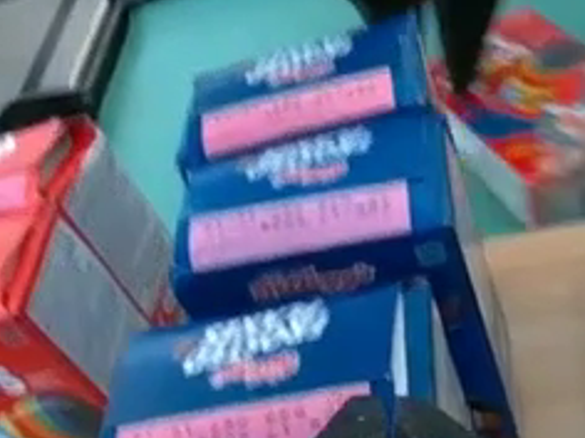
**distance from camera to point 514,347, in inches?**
11.2

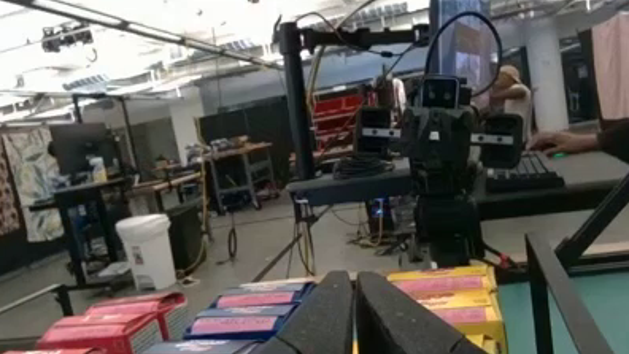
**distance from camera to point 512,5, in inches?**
173.6

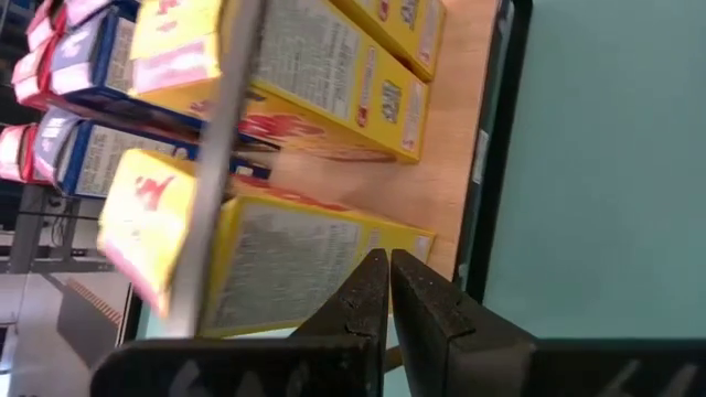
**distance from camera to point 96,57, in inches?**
7.0

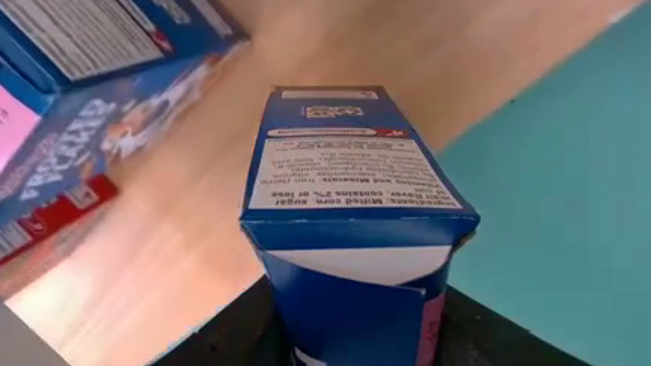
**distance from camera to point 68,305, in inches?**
11.7

